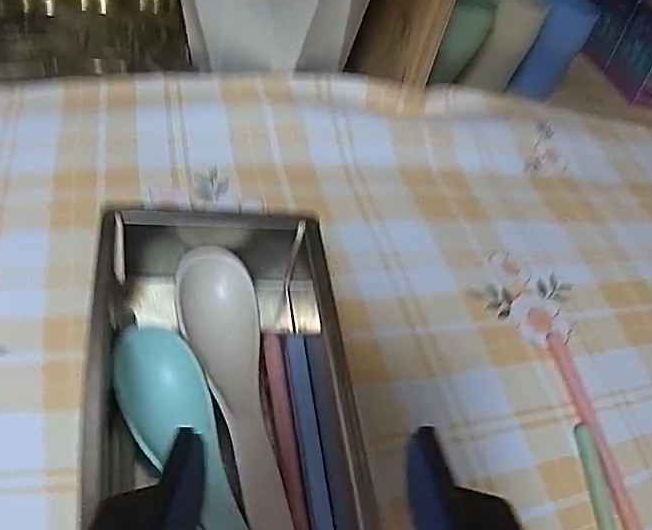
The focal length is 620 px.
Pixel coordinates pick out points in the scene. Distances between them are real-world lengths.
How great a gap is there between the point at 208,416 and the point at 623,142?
0.459 meters

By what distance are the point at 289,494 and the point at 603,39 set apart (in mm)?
679

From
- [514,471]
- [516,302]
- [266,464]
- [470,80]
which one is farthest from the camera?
[470,80]

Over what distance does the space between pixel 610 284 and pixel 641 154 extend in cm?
21.1

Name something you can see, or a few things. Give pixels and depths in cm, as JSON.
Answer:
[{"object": "teal spoon", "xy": [157, 380], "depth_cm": 22.9}, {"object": "long steel utensil tray", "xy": [207, 230], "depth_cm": 27.0}, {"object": "cream spoon", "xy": [217, 300], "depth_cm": 26.1}]

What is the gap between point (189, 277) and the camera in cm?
26.3

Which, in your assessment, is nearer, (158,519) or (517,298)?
(158,519)

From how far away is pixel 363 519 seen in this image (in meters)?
0.188

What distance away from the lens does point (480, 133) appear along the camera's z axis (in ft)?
1.402

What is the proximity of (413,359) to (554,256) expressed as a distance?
140 millimetres

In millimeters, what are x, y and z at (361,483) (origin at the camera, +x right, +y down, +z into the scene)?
(12, 73, 197)

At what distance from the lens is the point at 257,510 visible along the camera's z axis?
204 mm

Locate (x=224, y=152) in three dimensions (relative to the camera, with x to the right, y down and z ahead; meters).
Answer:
(-0.060, -0.067, 0.360)

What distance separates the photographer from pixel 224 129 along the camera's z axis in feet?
1.217

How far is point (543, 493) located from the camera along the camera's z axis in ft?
0.829

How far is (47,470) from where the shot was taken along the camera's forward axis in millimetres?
210

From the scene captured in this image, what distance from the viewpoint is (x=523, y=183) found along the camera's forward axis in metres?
0.415

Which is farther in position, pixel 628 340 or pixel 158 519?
pixel 628 340
